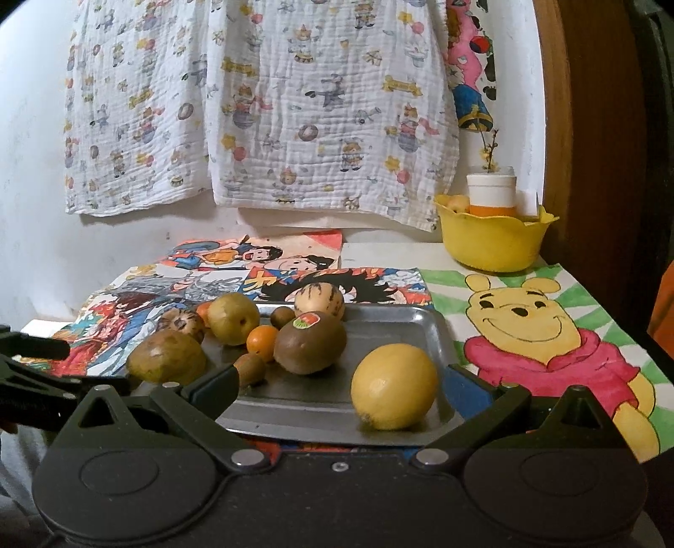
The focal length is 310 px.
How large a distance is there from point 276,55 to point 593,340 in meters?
0.676

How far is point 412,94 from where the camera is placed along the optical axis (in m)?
0.467

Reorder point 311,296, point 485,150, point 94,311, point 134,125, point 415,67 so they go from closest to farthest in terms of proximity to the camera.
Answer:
1. point 311,296
2. point 94,311
3. point 415,67
4. point 485,150
5. point 134,125

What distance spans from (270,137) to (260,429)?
509mm

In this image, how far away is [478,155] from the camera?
52.8 cm

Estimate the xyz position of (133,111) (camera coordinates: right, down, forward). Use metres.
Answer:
(-0.475, -0.410, 0.520)

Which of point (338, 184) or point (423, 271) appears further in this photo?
point (338, 184)

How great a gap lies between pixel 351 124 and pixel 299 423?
499mm

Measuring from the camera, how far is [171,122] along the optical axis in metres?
0.519

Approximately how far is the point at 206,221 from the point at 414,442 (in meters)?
0.624

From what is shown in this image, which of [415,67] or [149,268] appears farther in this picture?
[149,268]

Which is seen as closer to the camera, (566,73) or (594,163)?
(566,73)

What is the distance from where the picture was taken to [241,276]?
1.595ft

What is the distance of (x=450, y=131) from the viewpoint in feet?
1.613

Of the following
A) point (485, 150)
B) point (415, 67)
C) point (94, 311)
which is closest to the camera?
point (94, 311)

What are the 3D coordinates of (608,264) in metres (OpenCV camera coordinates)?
(0.516, -0.049, 0.443)

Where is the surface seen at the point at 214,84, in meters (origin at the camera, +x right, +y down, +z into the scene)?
(-0.231, -0.377, 0.453)

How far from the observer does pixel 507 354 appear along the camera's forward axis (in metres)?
0.279

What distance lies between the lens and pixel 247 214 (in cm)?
59.8

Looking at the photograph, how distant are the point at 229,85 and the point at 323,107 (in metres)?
0.182

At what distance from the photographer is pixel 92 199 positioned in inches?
24.02

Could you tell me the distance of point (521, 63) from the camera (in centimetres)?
43.2

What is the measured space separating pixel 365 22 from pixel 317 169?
1.015 ft
